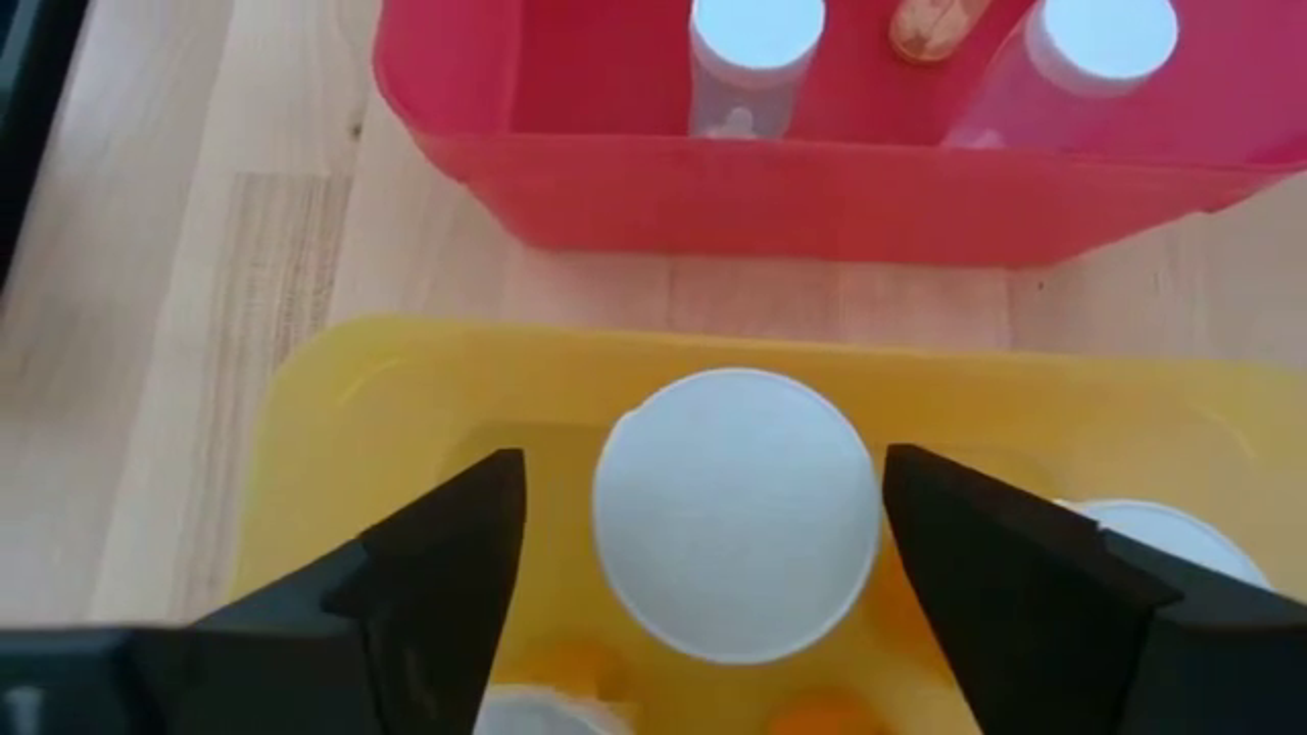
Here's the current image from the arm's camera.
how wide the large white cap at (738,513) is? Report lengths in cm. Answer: ~4.5 cm
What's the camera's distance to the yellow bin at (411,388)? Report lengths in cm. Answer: ~13.4 cm
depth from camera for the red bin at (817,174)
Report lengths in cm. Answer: ~12.8 cm
